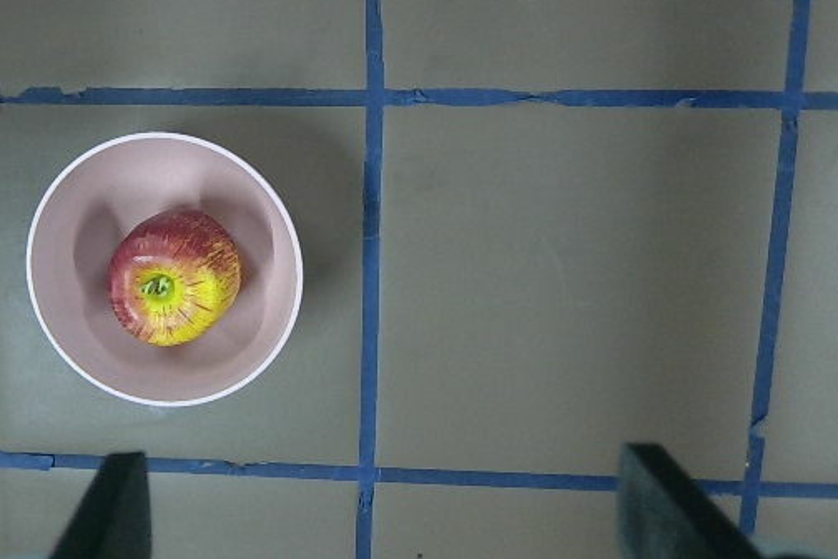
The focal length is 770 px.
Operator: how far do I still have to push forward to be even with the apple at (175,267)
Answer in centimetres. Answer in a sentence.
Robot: Measured along the approach axis, the fingertips are short of the apple at (175,267) by 24.4 centimetres.
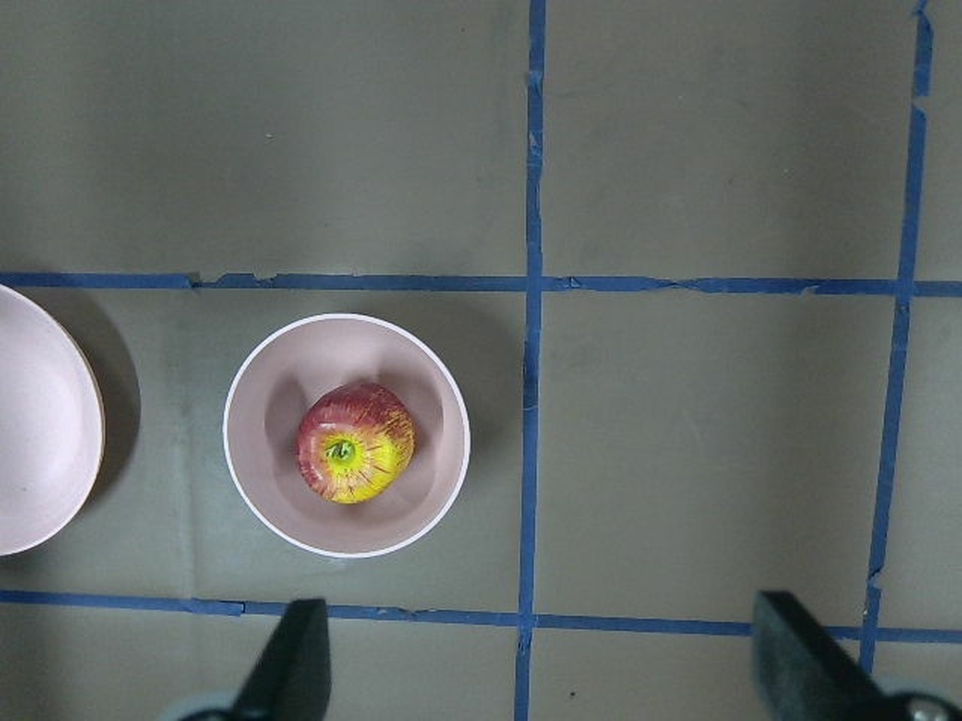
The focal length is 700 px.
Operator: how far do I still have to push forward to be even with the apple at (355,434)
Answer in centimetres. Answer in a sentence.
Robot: Measured along the approach axis, the fingertips are short of the apple at (355,434) by 25.0 centimetres.
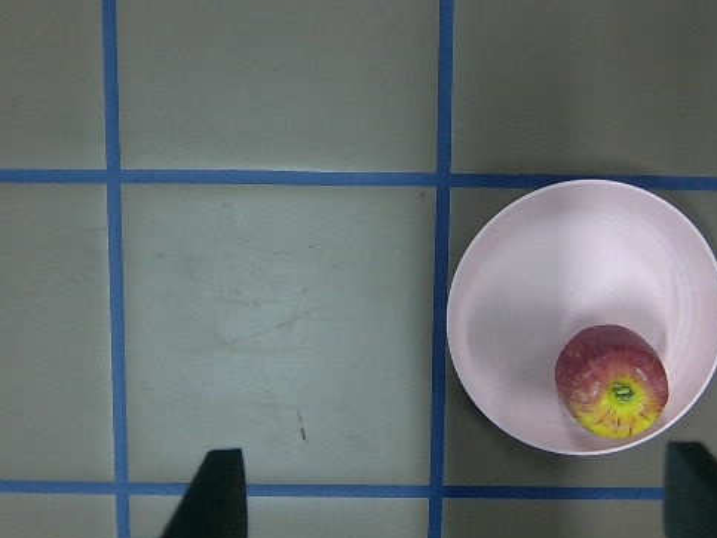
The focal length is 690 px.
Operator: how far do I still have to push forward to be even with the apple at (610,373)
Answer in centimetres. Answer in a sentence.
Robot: Measured along the approach axis, the fingertips are short of the apple at (610,373) by 27.9 centimetres.
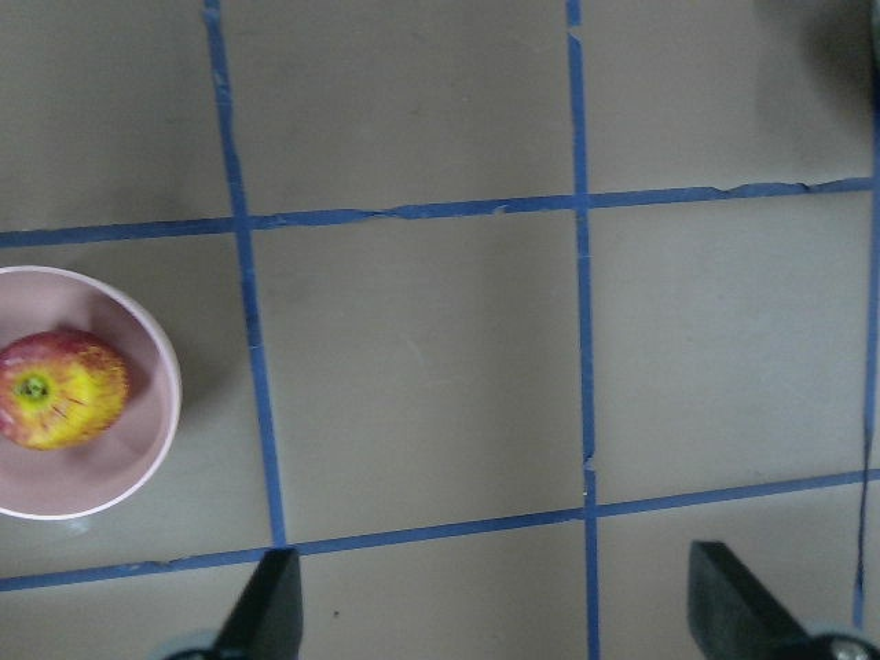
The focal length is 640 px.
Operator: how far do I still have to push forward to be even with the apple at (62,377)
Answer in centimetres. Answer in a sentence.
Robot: Measured along the approach axis, the fingertips are short of the apple at (62,377) by 20.5 centimetres.
